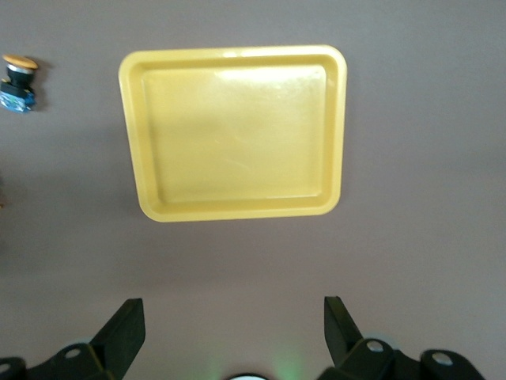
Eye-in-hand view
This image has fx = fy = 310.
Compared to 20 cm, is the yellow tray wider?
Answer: Yes
